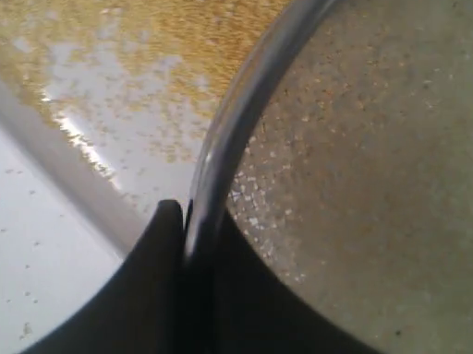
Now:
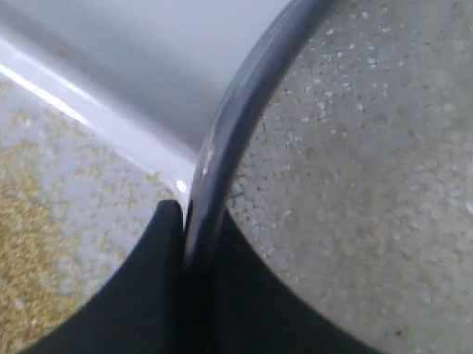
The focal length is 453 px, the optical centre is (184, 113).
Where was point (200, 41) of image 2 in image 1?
out of view
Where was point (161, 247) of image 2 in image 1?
on the gripper
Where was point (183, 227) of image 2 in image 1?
on the gripper
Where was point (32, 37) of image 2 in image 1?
out of view
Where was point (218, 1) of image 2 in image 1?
out of view
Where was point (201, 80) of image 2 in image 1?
out of view
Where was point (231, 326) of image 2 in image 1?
on the gripper
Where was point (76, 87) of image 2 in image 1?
out of view
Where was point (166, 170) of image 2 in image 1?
out of view
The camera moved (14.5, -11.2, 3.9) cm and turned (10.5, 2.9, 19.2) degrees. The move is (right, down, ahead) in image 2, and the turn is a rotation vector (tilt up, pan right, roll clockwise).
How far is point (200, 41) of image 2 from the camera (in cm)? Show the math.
Same point in image 1: out of view, so can't triangulate
Depth by eye ≈ 18.3 cm
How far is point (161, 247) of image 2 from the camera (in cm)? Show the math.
Same point in image 1: it moves with the camera, so can't triangulate
Depth by eye ≈ 9.1 cm
